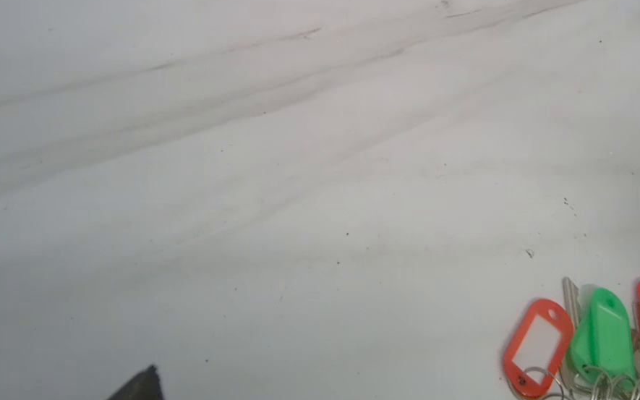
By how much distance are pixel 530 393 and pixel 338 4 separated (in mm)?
247

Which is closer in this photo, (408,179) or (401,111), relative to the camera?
(408,179)

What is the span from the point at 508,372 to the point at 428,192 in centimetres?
8.9

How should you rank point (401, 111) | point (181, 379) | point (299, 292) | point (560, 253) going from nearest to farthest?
point (181, 379), point (299, 292), point (560, 253), point (401, 111)

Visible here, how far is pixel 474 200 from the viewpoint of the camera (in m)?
0.260

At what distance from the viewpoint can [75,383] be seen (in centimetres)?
18.7

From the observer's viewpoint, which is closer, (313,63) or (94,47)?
(94,47)

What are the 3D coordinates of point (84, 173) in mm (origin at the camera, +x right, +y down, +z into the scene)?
(-96, -13, 226)

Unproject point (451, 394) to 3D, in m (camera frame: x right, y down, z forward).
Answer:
(0.056, 0.073, 0.206)

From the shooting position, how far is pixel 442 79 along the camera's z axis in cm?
30.8

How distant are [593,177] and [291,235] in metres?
0.198

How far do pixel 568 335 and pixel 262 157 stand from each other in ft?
0.554

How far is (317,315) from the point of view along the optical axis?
0.212 metres

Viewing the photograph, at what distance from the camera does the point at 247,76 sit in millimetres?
273

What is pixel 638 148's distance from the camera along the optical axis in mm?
315

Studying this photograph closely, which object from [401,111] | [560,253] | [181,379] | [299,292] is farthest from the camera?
[401,111]

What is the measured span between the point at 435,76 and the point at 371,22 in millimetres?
59

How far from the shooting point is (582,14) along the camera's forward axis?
399mm

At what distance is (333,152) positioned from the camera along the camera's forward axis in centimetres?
25.8

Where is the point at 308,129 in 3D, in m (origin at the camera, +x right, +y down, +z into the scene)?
(-0.004, -0.036, 0.262)

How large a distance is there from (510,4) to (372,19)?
0.142 m

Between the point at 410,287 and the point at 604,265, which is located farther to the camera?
the point at 604,265

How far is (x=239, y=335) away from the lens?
20.3cm
